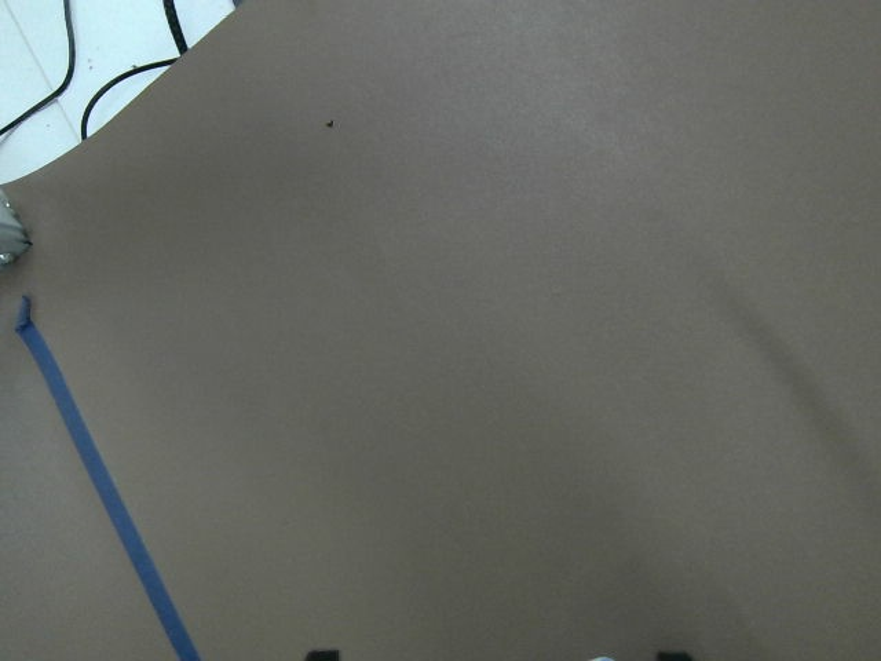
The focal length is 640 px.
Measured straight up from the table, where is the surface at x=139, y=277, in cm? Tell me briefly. Its height is 0.0 cm.
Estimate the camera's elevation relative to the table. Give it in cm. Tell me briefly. The camera is at 25.2 cm.
